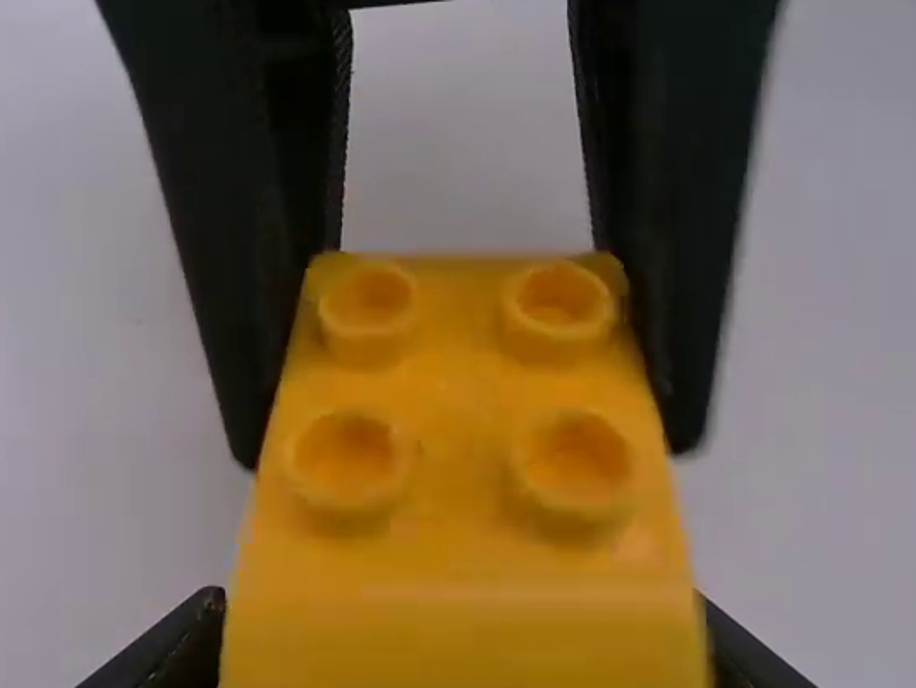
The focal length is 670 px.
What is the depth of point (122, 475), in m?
0.13
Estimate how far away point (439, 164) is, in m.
0.19
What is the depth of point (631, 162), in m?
0.06
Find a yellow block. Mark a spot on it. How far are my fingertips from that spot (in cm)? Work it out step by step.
Where the fingertips would meet: pixel (435, 628), depth ≈ 9.5 cm
Yellow block: pixel (464, 611), depth ≈ 5.0 cm
Ahead = object depth − fingertip depth = 5.0 − 9.5 = -4.5 cm
Right of the fingertips ≈ 0.2 cm
Down from the fingertips ≈ -1.8 cm
Distance = √(ahead² + right² + down²) = √((-4.5)² + 0.2² + (-1.8)²) = 4.9 cm
